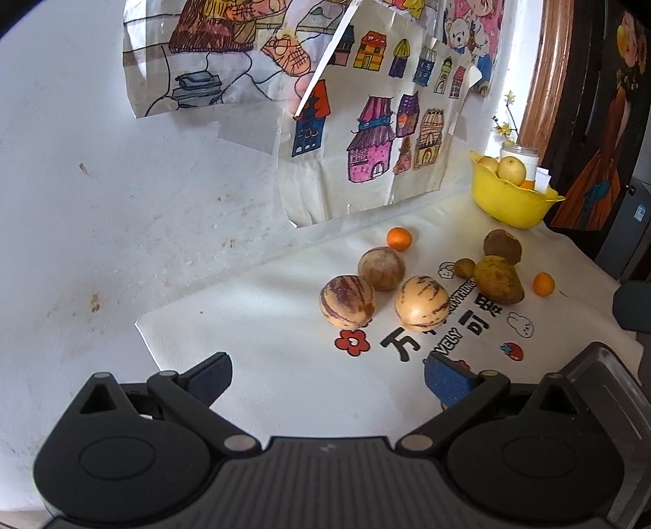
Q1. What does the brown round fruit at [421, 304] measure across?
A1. approximately 50 mm

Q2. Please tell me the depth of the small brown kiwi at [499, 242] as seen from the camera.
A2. approximately 384 mm

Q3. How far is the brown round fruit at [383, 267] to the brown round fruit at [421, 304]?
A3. approximately 65 mm

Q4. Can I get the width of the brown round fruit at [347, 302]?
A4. approximately 48 mm

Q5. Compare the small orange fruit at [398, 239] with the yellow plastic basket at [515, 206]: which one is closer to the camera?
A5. the small orange fruit

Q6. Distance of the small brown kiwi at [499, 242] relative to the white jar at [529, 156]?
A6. approximately 225 mm

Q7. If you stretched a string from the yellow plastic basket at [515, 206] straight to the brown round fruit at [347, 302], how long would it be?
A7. approximately 429 mm

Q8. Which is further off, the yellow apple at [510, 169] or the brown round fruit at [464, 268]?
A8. the yellow apple

